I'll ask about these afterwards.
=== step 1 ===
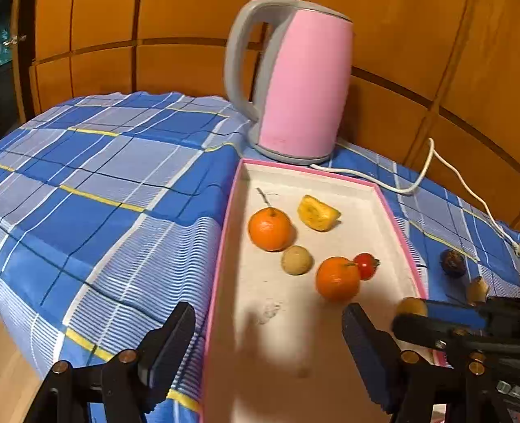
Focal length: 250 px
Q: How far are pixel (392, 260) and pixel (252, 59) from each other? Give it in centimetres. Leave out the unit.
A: 48.4
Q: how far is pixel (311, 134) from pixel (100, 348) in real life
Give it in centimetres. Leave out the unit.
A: 35.5
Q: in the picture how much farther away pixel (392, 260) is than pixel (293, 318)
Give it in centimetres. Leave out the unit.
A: 6.1
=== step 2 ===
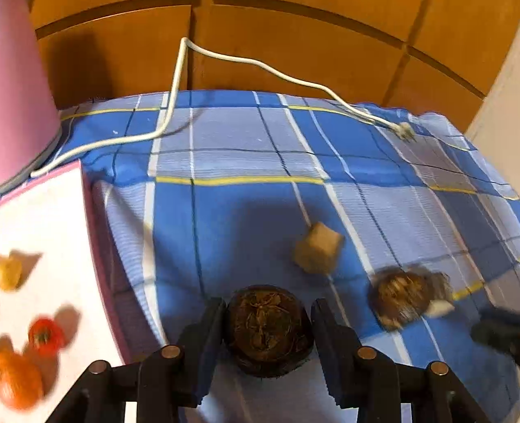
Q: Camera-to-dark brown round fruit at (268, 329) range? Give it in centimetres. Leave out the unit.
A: 9.6
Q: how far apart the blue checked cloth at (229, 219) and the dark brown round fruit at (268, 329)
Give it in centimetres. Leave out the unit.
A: 11.5
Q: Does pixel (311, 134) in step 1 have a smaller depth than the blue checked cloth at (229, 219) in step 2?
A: no
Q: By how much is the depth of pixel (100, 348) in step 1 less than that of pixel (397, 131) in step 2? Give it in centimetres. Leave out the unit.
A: 24.3
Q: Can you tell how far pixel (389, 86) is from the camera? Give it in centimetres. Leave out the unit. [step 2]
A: 42.5
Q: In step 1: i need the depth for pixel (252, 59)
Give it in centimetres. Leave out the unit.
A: 48.1
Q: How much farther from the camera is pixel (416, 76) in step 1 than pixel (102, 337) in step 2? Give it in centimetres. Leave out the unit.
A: 25.6
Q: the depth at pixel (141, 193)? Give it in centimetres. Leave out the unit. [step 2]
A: 19.5
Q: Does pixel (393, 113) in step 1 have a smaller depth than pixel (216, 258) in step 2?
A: no
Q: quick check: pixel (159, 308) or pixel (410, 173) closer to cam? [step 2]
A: pixel (159, 308)
